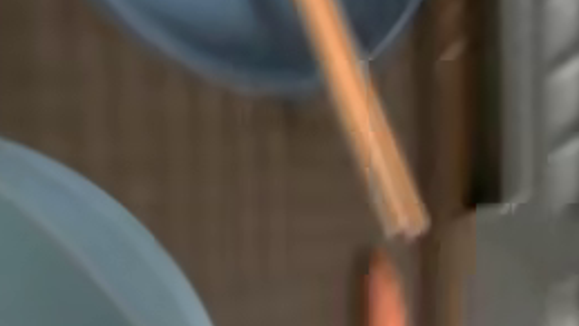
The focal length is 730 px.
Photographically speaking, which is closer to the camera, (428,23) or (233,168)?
(233,168)

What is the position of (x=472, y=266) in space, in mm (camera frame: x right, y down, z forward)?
(102, 59, 414)

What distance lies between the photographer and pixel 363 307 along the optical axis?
356 mm

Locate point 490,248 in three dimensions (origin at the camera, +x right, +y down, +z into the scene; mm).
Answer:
(110, 48, 407)

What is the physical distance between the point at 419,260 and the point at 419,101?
8.3 centimetres

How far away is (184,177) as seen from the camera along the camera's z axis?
0.947 ft

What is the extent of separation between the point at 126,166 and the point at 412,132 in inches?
6.65

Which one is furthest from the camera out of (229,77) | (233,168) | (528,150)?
(528,150)

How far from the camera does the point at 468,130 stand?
0.419m

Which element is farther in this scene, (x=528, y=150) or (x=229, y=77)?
(x=528, y=150)

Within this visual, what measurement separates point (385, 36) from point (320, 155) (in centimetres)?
6.8

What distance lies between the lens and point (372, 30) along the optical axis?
29.5 centimetres

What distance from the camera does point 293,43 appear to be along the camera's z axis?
0.992ft

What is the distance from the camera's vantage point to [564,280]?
1.250 ft

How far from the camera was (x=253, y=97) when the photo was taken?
314mm

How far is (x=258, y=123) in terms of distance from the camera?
31.6cm

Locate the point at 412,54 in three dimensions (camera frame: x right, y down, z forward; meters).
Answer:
(0.062, -0.054, 0.386)

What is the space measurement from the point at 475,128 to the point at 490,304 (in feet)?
0.329

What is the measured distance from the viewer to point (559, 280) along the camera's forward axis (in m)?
0.382

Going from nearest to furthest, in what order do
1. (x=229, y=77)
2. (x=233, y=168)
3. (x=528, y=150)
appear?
(x=229, y=77), (x=233, y=168), (x=528, y=150)

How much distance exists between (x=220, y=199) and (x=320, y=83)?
65 mm

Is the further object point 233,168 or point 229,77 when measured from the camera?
point 233,168

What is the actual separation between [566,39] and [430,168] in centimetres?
9.0
